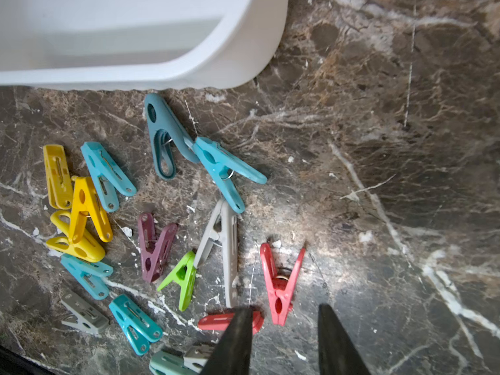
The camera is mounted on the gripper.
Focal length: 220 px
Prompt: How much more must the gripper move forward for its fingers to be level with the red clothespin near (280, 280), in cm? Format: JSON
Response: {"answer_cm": 6}

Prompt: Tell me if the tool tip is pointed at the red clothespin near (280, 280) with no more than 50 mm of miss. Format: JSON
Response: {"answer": true}

